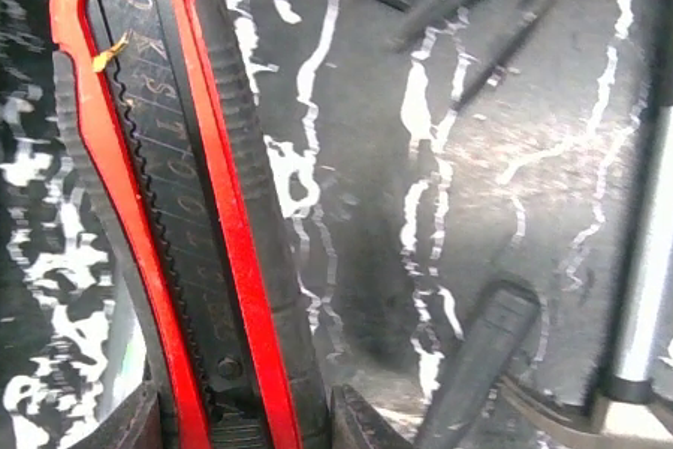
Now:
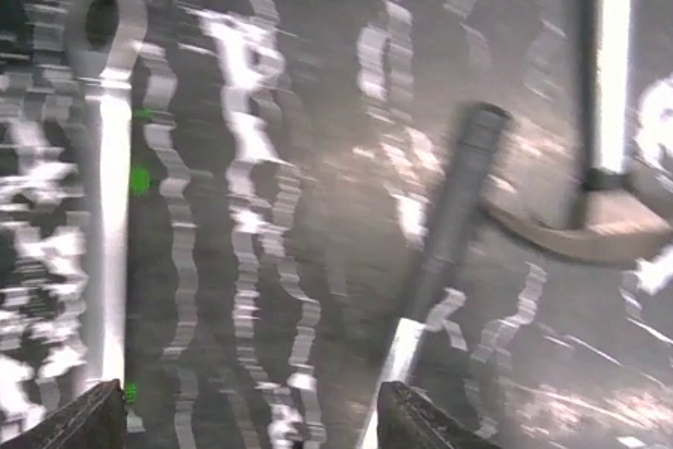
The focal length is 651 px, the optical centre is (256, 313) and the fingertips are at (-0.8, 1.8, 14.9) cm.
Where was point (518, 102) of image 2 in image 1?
[552, 290]
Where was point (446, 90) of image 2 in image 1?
[477, 255]
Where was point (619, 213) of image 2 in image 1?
[632, 422]
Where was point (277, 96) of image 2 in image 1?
[307, 227]
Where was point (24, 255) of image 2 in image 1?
[58, 331]
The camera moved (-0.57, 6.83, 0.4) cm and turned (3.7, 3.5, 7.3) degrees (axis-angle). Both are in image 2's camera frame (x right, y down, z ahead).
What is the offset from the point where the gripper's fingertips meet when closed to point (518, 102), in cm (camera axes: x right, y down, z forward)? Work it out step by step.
In image 1: (552, 290)
Lens distortion: small
Corrected for the turn = (552, 290) rotated by (-3.7, -3.5, -7.3) degrees = (502, 298)
Shift in y = 298 - 102 = 196 px
Pixels from centre = 298 - 313 = -15 px
Depth = (focal length * move down - pixels from centre * move ahead) / shift = (651 * 6.83 - (-15) * 0.4) / 196 = (4446.33 - (-6)) / 196 = 4452.33 / 196 = 22.7 cm
Right of the camera = (x - centre x) * depth / focal length = (518 - 256) * 22.7 / 651 = 9.1 cm
Down from the camera = (y - centre y) * depth / focal length = (102 - 313) * 22.7 / 651 = -7.4 cm
From the fingertips = (right, down, depth) - fingertips = (9.1, -7.4, 22.7) - (-0.8, 1.8, 14.9) = (9.9, -9.2, 7.8) cm
Between the fingers? no
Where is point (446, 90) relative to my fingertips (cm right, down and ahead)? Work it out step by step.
In image 1: (477, 255)
Lens distortion: small
Corrected for the turn = (477, 255) rotated by (-3.7, -3.5, -7.3) degrees = (426, 273)
Shift in y = 273 - 90 = 183 px
Pixels from centre = 273 - 313 = -40 px
Depth = (focal length * move down - pixels from centre * move ahead) / shift = (651 * 6.83 - (-40) * 0.4) / 183 = (4446.33 - (-16)) / 183 = 4462.33 / 183 = 24.4 cm
Right of the camera = (x - centre x) * depth / focal length = (446 - 256) * 24.4 / 651 = 7.1 cm
Down from the camera = (y - centre y) * depth / focal length = (90 - 313) * 24.4 / 651 = -8.4 cm
From the fingertips = (right, down, depth) - fingertips = (7.1, -8.4, 24.4) - (-0.8, 1.8, 14.9) = (7.9, -10.2, 9.5) cm
Between the fingers? no
